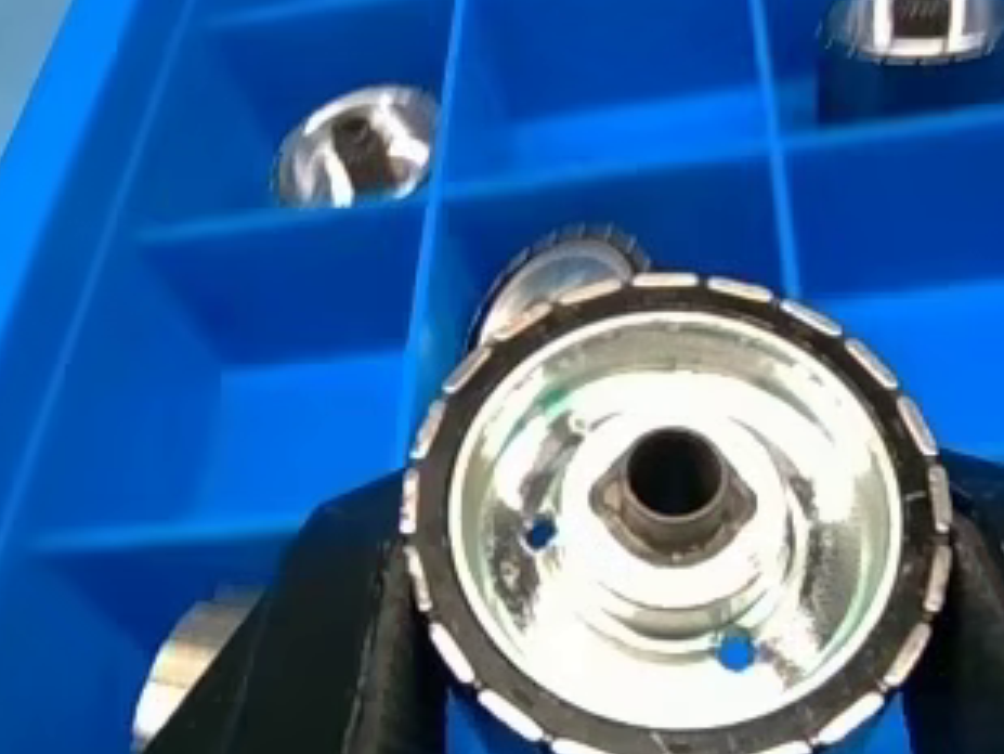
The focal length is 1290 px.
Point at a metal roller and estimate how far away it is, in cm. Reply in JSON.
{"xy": [680, 498], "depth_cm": 9.5}
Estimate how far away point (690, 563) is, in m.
0.088
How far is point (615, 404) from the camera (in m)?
0.098
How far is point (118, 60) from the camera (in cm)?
20.8
